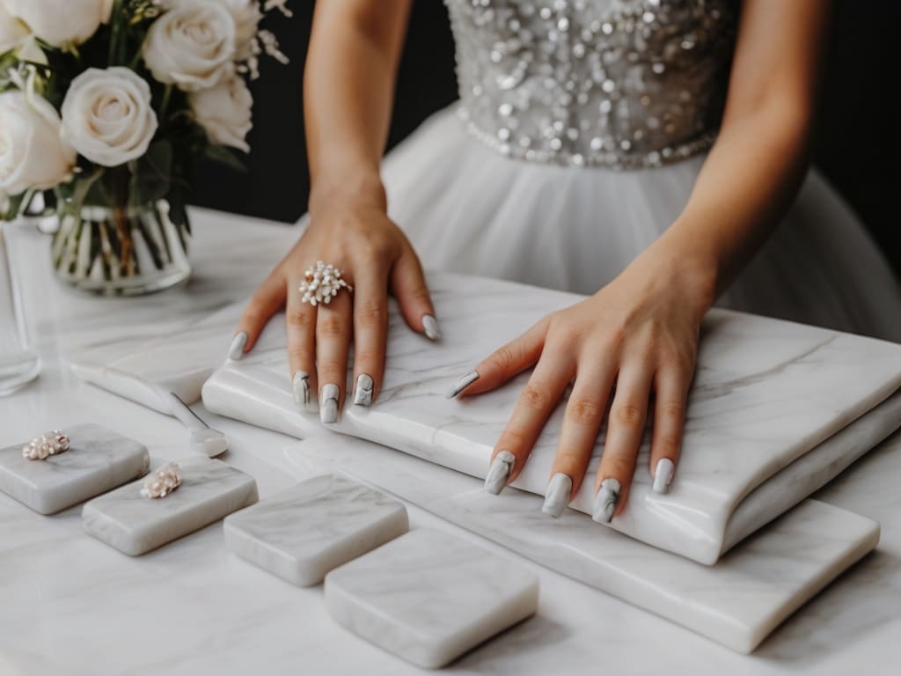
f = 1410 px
<question>How much jaw opening does the white rose at (109, 115) require?
a) 2.7in
b) 1.4in</question>
<answer>a</answer>
<question>Q: distance between the white rose at (109, 115) and the glass object at (120, 249)?
a) 5.2in
b) 10.1in</question>
<answer>a</answer>
